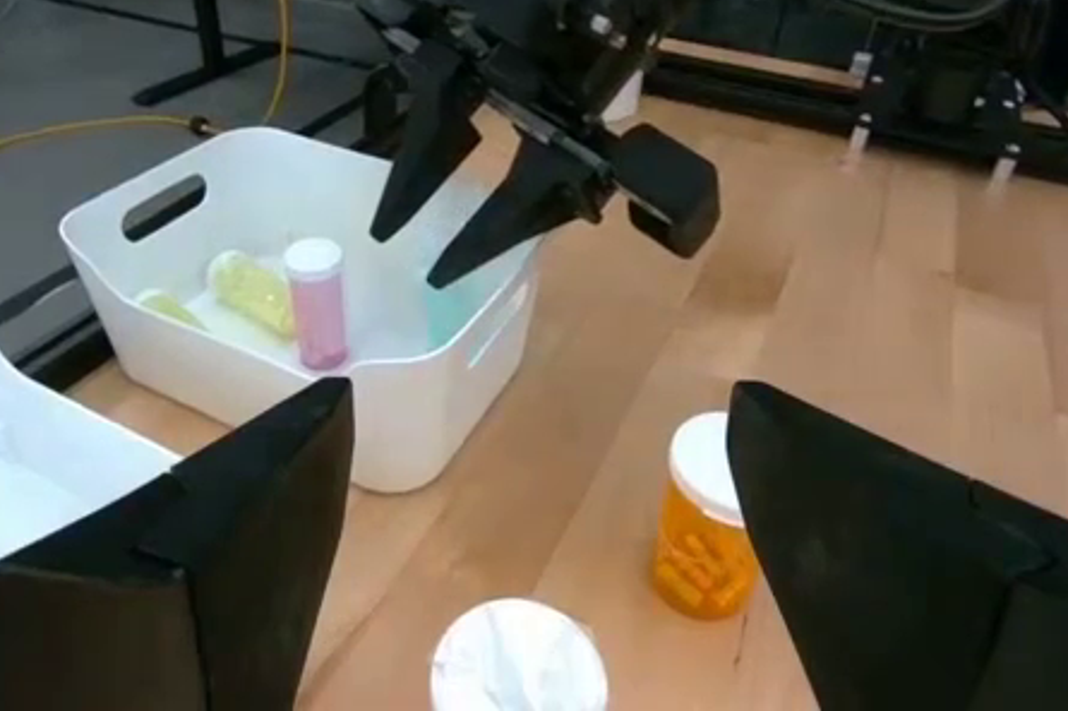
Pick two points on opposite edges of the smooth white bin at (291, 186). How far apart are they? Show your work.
Real size ~ 21.0 cm
Edge pixels: (107, 192), (510, 378)
Apparent size = sqrt((510 - 107)**2 + (378 - 192)**2) = 444 px
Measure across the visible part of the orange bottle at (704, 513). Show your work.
Real size ~ 7.6 cm
Edge pixels: (704, 414), (704, 618)
Apparent size = 618 - 414 = 204 px
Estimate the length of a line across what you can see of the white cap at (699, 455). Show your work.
Real size ~ 3.5 cm
Edge pixels: (694, 418), (710, 517)
Apparent size = sqrt((710 - 694)**2 + (517 - 418)**2) = 100 px
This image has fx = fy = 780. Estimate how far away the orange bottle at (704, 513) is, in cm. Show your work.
Depth = focal length * real size / apparent size = 780 * 7.6 / 204 = 29.1 cm
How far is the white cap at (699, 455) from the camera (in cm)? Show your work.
Depth = focal length * real size / apparent size = 780 * 3.5 / 100 = 27.3 cm
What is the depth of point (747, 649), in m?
0.27
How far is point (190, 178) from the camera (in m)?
0.41
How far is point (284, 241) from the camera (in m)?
0.45
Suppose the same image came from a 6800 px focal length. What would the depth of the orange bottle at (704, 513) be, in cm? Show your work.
Depth = focal length * real size / apparent size = 6800 * 7.6 / 204 = 253.3 cm
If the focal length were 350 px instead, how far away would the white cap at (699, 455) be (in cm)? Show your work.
Depth = focal length * real size / apparent size = 350 * 3.5 / 100 = 12.2 cm
